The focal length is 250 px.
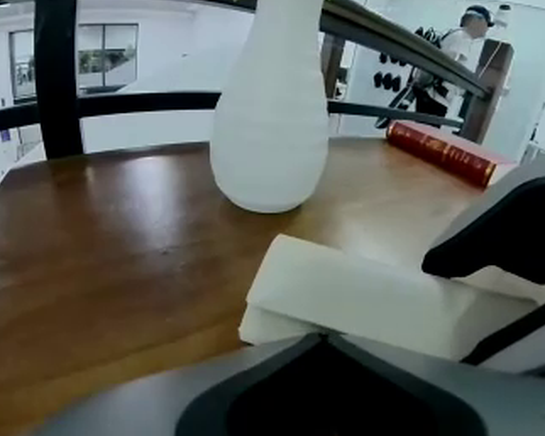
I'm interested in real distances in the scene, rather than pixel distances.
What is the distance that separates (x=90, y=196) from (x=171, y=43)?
5985 millimetres

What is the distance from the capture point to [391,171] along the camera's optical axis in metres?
0.359

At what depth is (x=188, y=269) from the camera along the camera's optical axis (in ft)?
0.515

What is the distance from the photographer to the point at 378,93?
11.816 ft

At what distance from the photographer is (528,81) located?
1.771 m

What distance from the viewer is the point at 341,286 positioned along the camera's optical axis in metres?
0.120

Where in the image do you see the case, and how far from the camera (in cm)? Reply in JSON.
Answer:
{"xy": [357, 296], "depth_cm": 11.6}

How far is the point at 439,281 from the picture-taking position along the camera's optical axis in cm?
11.7

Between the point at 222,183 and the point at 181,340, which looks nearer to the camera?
the point at 181,340

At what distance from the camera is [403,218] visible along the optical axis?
237 millimetres

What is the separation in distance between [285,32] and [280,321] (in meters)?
0.181

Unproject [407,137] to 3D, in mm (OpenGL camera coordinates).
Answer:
(293, 181, -500)

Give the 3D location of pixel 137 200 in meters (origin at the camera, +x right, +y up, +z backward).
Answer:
(-0.119, 0.015, -0.218)

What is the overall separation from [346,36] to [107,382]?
63.5 cm

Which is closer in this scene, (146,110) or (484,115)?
(146,110)

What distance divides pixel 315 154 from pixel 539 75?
11.561ft

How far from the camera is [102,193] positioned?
0.221m

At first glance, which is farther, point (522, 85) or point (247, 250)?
point (522, 85)
